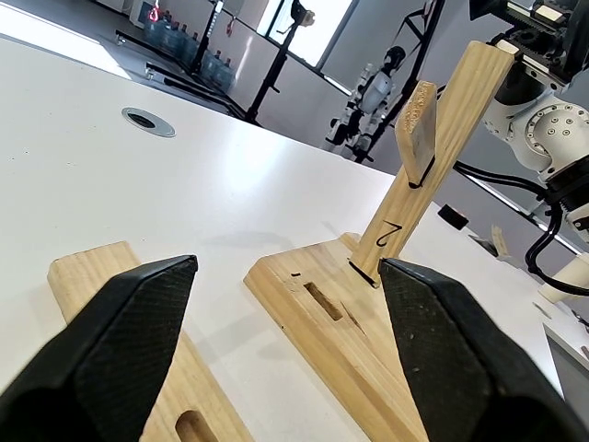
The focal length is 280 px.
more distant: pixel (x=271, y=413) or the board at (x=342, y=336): the board at (x=342, y=336)
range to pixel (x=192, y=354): 13.3 centimetres
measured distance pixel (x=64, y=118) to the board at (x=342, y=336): 30.4 centimetres
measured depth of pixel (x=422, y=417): 7.0 centimetres
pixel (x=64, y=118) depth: 25.2 centimetres
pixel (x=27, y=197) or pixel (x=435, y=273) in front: pixel (x=435, y=273)
